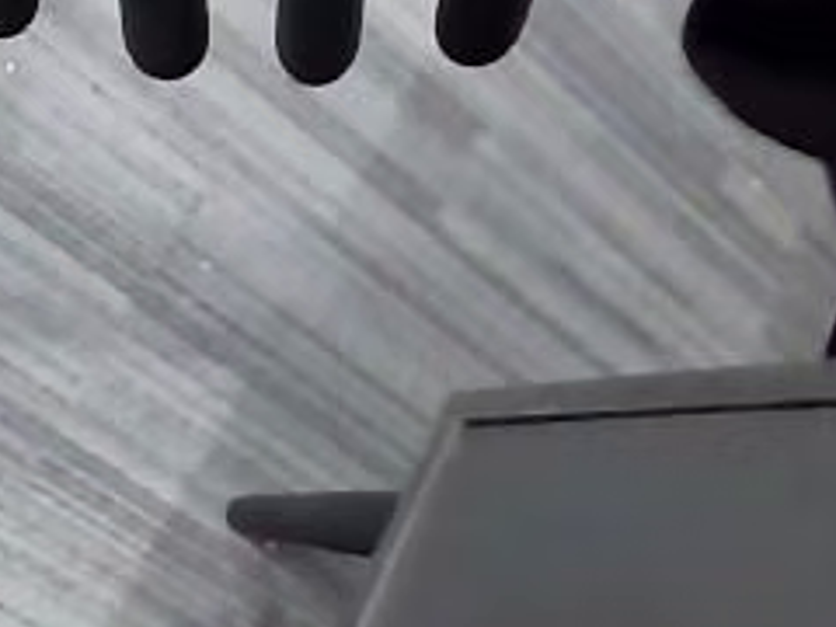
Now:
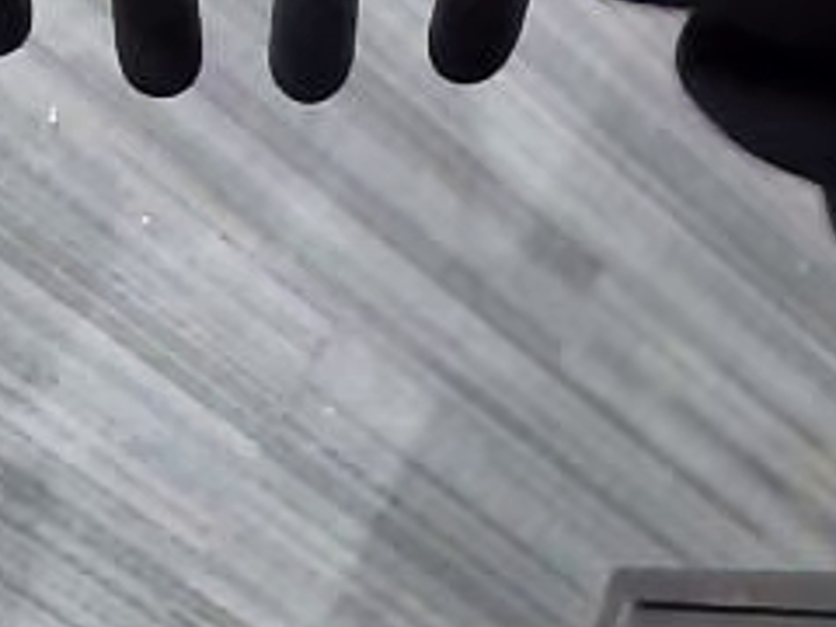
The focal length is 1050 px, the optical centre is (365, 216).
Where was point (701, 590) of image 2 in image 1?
[534, 412]
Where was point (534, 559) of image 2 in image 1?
[408, 411]
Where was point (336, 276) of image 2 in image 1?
[212, 133]
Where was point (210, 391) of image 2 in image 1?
[81, 244]
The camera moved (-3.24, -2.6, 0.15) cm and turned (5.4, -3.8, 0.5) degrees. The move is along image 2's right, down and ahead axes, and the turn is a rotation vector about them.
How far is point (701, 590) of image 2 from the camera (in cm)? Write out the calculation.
In image 1: (534, 412)
Lens distortion: small
Corrected for the turn = (534, 412) rotated by (-5.4, 3.8, -0.5) degrees = (613, 518)
Disparity in x = 613 - 701 = -88 px
Pixels from centre = 613 - 365 = 248 px
Depth = (focal length * move right - pixels from centre * move ahead) / disparity = (1050 * (-3.24) - 248 * 0.15) / (-88) = (-3402 - 37.2) / (-88) = -3439.2 / (-88) = 39.1 cm
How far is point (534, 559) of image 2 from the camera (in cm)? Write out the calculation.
In image 1: (408, 411)
Lens distortion: small
Corrected for the turn = (408, 411) rotated by (-5.4, 3.8, -0.5) degrees = (482, 516)
Disparity in x = 482 - 534 = -52 px
Pixels from centre = 482 - 365 = 117 px
Depth = (focal length * move right - pixels from centre * move ahead) / disparity = (1050 * (-3.24) - 117 * 0.15) / (-52) = (-3402 - 17.55) / (-52) = -3419.55 / (-52) = 65.8 cm
